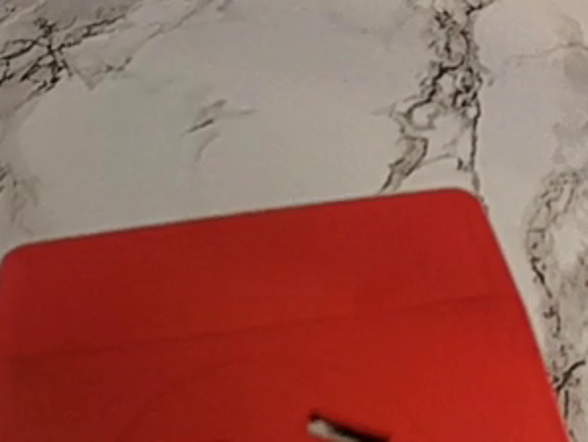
When pixel (547, 164) and pixel (446, 350) are compared by camera distance, the farther is pixel (547, 164).
Depth-wise, of pixel (306, 137) and pixel (448, 381), the nearer is pixel (448, 381).
The estimated distance from pixel (249, 52) to pixel (446, 350) is 13.5 cm.
Pixel (519, 350) has a depth from the camera of 7.3 cm.
The estimated depth of pixel (283, 6) from the camera is 20.3 cm.
Along the camera's viewing axis, pixel (249, 52) is 18.8 cm out.
The vector from pixel (519, 350) to pixel (448, 381) has a length of 1.0 cm.
